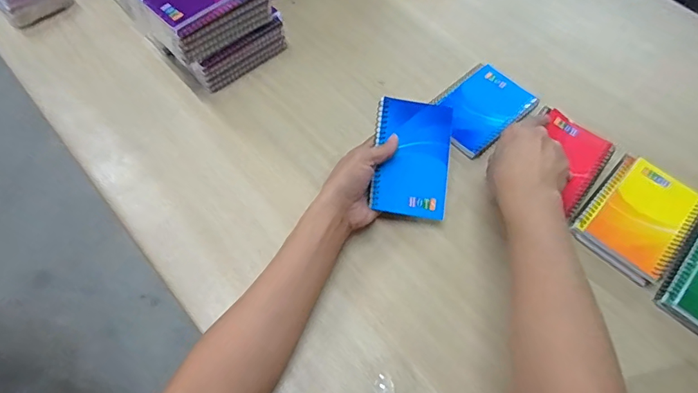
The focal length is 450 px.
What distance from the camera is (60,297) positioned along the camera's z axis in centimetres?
143.8

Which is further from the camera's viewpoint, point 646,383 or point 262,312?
point 646,383

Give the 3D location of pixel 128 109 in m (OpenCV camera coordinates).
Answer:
(-0.299, -0.117, 0.588)

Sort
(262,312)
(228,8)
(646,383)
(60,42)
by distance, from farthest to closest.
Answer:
(60,42), (228,8), (646,383), (262,312)

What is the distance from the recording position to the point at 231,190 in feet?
1.716

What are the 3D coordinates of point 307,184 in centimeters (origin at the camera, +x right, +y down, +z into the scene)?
(-5.0, -1.3, 52.6)

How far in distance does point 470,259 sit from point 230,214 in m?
0.269

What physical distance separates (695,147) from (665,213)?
7.79 inches

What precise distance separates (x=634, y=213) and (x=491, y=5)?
0.406 meters

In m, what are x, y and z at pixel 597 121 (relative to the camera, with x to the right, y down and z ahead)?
(0.347, -0.105, 0.648)

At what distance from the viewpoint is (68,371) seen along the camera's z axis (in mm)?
1241

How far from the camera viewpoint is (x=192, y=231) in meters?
0.484

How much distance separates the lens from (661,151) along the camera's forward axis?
63.4cm

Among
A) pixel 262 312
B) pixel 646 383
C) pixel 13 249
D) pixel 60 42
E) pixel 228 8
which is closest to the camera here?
pixel 262 312

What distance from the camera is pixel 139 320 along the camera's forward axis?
132.2cm

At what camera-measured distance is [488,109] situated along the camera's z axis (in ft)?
1.920

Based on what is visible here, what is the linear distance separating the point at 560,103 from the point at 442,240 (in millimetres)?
316

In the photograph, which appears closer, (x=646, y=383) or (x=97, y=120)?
(x=646, y=383)

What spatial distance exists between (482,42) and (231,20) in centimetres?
38.9

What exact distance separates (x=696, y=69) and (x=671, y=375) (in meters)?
0.437

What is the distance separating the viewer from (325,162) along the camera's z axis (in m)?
0.541

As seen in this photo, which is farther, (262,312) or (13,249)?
(13,249)

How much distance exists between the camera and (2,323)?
4.749 ft
